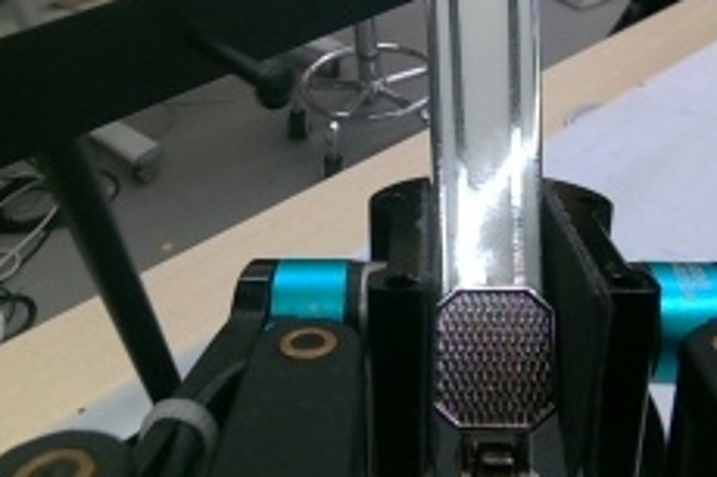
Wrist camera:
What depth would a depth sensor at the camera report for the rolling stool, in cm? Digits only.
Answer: 158.4
